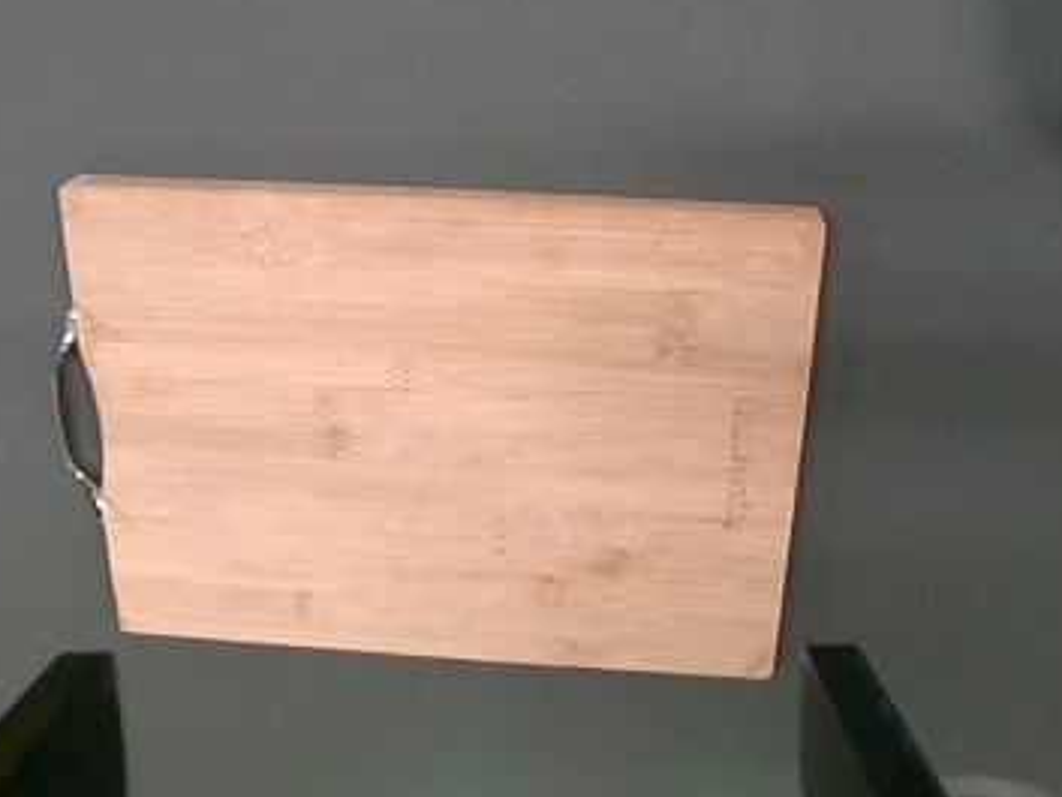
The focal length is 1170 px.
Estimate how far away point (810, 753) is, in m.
0.14
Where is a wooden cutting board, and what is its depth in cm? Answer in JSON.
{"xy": [425, 422], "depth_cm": 53.3}
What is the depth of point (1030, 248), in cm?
49.5
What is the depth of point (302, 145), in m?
0.50
